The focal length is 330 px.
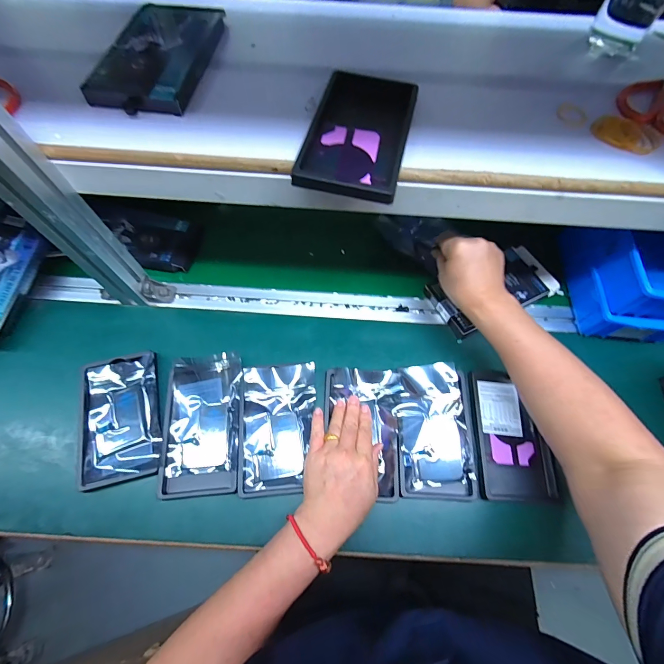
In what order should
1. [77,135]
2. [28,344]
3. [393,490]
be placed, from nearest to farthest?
[77,135] → [393,490] → [28,344]

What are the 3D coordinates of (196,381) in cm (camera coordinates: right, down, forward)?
(-18.1, 6.6, 44.6)

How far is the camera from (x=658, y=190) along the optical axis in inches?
12.88

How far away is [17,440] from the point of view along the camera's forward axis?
41.6cm

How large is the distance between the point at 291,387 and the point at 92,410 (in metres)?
0.26

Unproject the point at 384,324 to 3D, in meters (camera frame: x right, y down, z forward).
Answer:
(0.079, -0.012, 0.502)

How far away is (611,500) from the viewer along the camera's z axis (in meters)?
0.30

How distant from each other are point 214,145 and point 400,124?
0.20m

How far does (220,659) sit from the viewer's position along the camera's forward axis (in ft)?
0.95

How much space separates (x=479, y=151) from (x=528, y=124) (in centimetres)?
5.1

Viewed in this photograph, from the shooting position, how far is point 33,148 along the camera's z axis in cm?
30.5

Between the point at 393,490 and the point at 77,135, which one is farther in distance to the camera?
the point at 393,490

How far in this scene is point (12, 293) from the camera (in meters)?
0.47

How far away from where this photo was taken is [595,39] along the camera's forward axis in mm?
407

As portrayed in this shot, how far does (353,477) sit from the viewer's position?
0.36 metres

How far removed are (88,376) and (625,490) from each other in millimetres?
608

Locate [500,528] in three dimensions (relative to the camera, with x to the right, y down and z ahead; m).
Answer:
(0.197, 0.230, 0.391)

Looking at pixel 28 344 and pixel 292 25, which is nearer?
pixel 292 25

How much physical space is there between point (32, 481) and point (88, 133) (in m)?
0.40

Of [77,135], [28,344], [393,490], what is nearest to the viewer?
[77,135]

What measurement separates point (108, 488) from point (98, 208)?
41.6cm

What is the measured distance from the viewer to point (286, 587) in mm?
320

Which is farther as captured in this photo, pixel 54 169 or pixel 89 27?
pixel 89 27
